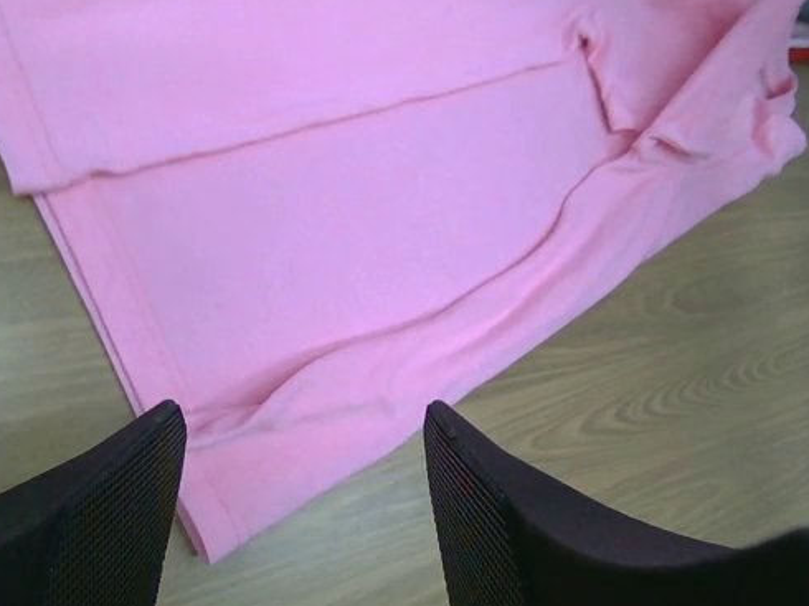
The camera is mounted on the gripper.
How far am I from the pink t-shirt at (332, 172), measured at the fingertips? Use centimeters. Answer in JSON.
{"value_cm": 23.0}
